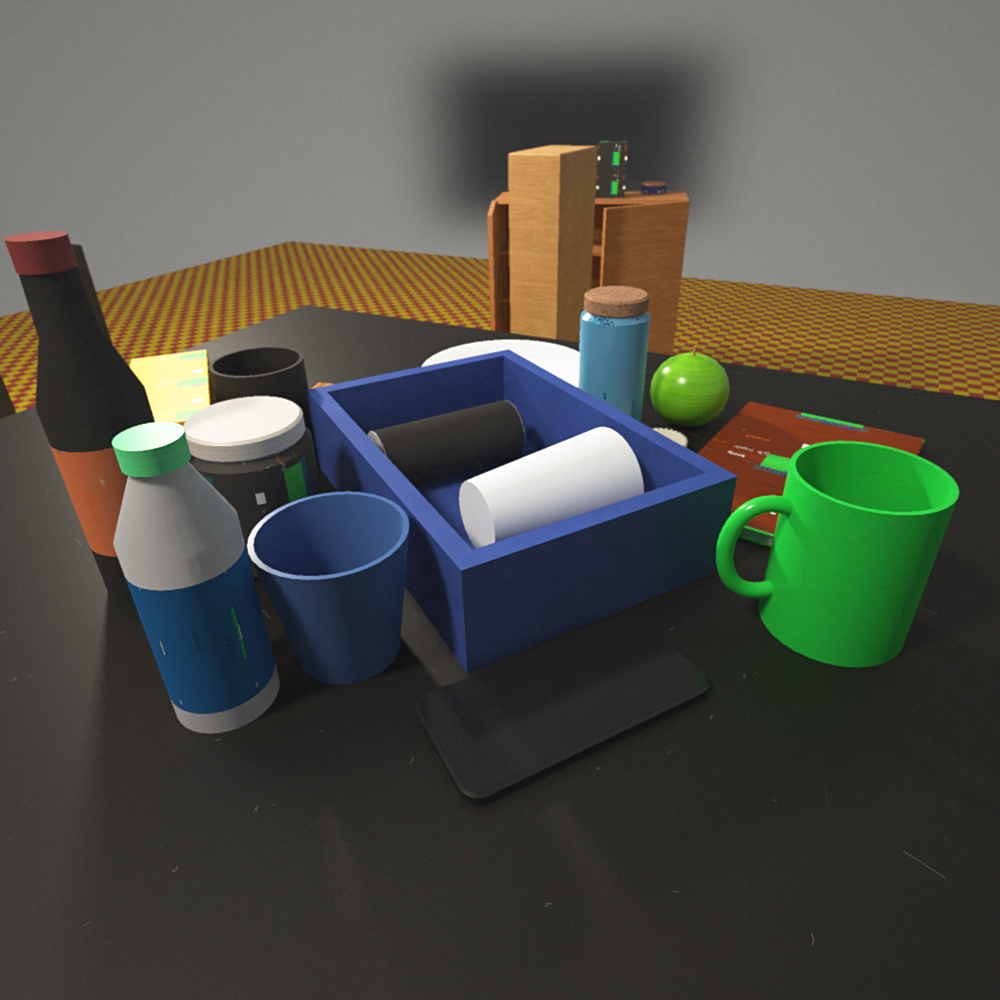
**Question:** What's the straight distance from the jar located at (615, 346) over to the cup located at (550, 486) (cm)? Digits only.
**Answer:** 20.8

**Question:** What's the straight distance from the mug located at (844, 551) over to the bottle located at (80, 392) (cm)? Digits only.
**Answer:** 43.4

**Question:** What's the straight distance from point (145, 555) over to point (420, 718) (cm)? Digits only.
**Answer:** 16.0

**Question:** What's the straight distance from point (631, 366) over to point (327, 862) (cm)? Digits only.
**Answer:** 46.9

**Question:** What's the straight distance from point (475, 532) over to point (529, 569) (cm)? Digits only.
**Answer:** 9.8

**Question:** I'd like the distance from the camera to the bottle located at (80, 392). In cm, please. Digits only.
**Answer:** 39.6

**Question:** distance from camera to the mug located at (844, 551) (cm)? Digits only.
**Answer:** 37.1

**Question:** What is the range offset of point (475, 532) behind point (327, 862) (cm)? Digits only.
**Answer:** 17.5

